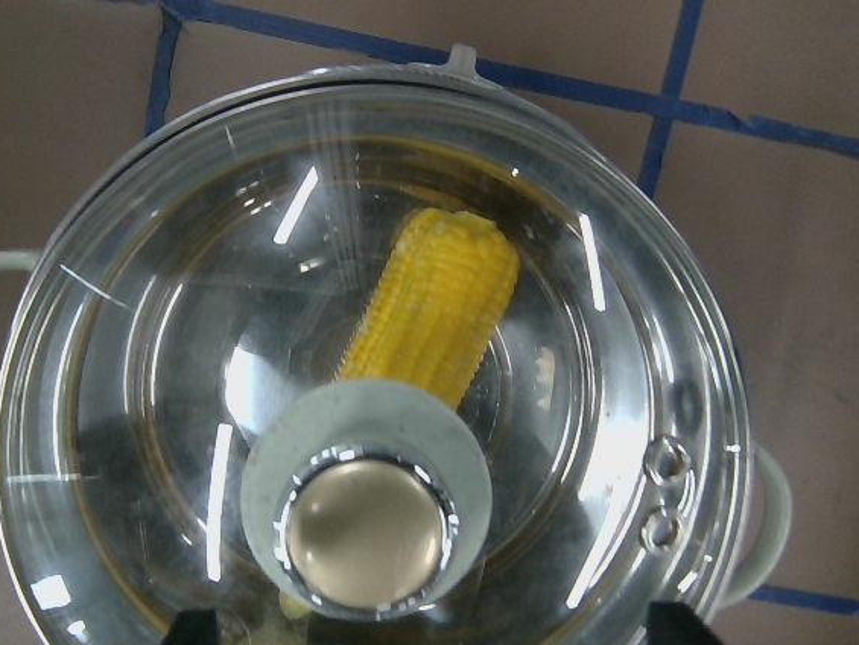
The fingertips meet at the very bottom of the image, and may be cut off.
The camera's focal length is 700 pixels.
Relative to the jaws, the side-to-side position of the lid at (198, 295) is 9 cm left.
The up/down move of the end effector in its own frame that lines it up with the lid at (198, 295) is 7 cm up.
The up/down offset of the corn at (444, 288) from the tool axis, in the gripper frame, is 8 cm up.
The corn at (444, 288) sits 13 cm from the gripper's fingertips.
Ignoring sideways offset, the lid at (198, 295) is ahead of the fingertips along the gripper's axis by 15 cm.
